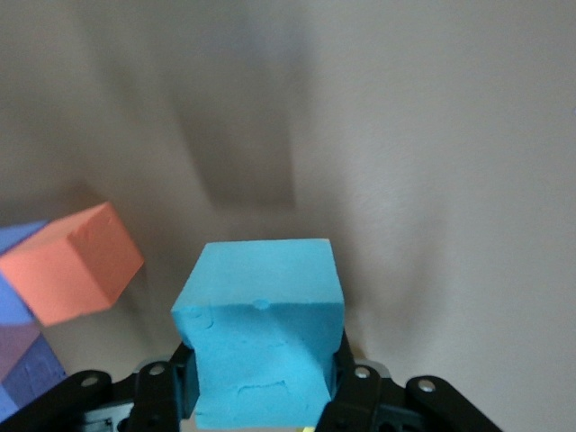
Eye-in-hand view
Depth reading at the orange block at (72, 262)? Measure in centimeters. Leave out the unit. 23.4
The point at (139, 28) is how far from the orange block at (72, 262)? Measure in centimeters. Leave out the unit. 16.2
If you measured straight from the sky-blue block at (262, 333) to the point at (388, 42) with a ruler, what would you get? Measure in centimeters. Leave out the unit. 19.9
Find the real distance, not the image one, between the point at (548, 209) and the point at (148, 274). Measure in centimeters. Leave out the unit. 33.3
